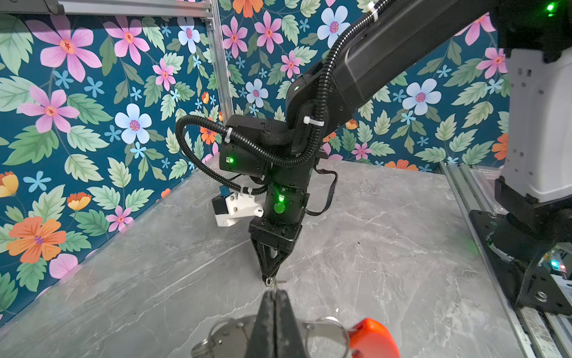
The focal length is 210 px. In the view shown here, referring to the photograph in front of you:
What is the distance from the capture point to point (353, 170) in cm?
64.5

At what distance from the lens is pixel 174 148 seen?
0.609 meters

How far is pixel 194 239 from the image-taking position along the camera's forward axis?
1.442 ft

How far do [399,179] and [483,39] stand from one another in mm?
339

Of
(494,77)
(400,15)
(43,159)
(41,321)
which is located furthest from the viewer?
(494,77)

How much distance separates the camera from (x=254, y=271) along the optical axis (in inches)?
14.93

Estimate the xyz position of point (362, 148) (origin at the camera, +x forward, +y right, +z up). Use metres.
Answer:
(0.724, 0.255, 0.094)

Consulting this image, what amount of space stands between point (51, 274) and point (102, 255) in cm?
8.2

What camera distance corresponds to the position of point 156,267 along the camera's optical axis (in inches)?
15.18

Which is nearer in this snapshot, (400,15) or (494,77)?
(400,15)

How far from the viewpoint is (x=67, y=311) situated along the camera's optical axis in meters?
0.323

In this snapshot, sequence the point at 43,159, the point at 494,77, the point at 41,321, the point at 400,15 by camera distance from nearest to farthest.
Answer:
1. the point at 400,15
2. the point at 41,321
3. the point at 43,159
4. the point at 494,77

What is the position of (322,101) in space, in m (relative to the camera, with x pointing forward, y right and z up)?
(0.208, 0.035, 0.070)

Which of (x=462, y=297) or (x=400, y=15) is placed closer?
(x=400, y=15)

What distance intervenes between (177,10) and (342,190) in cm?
60.5

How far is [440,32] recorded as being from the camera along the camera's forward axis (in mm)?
195

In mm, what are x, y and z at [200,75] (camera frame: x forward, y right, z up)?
(667, -275, 309)

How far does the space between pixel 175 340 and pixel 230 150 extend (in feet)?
0.882

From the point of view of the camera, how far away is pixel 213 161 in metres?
0.715

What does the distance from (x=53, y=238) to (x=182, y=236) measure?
224mm

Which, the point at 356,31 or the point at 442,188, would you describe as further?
the point at 442,188

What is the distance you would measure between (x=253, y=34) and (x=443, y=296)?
75.6 cm

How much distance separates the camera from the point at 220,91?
75.6 cm
